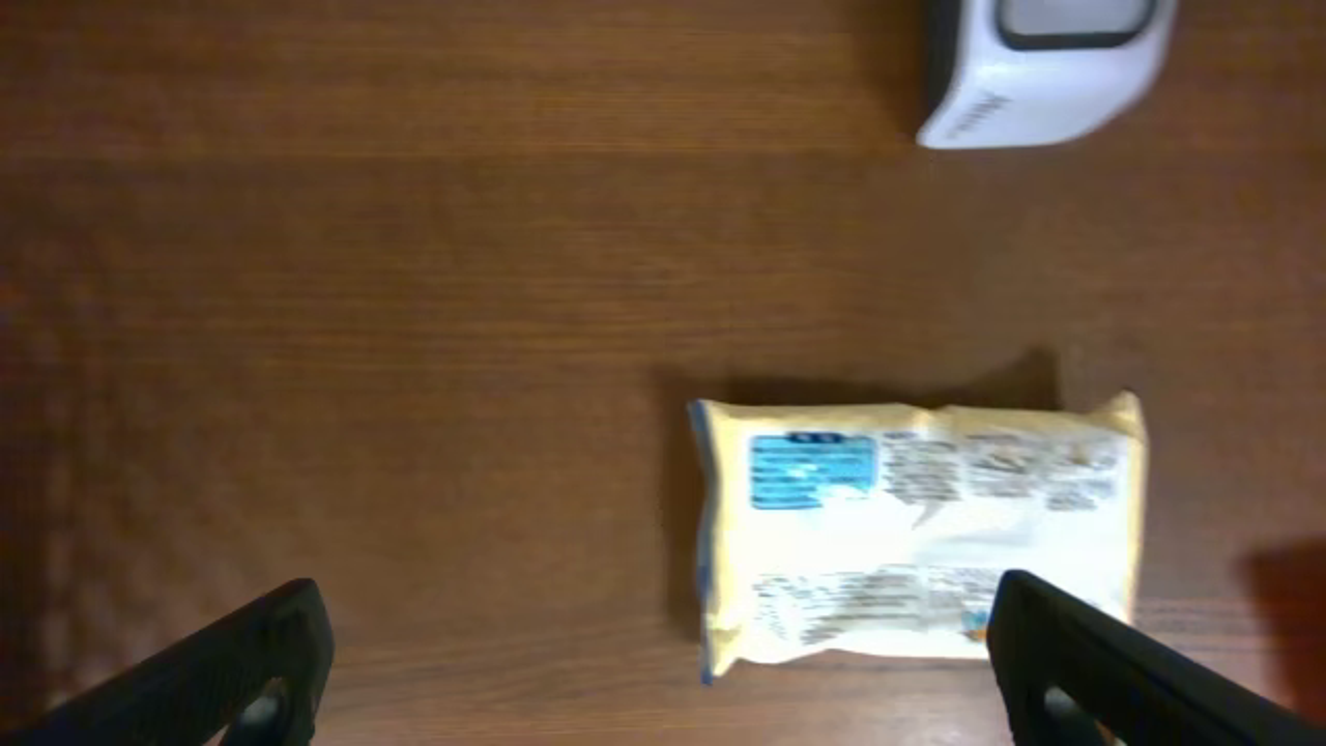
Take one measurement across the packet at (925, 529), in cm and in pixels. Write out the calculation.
Real span ≈ 21.1 cm
Opposite edges: (701, 540), (1140, 519)
Span in pixels = √((1140 - 701)² + (540 - 519)²) = 440 px
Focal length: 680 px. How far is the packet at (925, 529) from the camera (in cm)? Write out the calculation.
Distance from the camera = focal length · real span / span in pixels = 680 · 21.1 / 440 = 32.6 cm
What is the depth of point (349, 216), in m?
0.33
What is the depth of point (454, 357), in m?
0.33
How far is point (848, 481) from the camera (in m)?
0.32
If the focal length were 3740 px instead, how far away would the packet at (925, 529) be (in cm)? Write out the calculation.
Distance from the camera = focal length · real span / span in pixels = 3740 · 21.1 / 440 = 179.3 cm
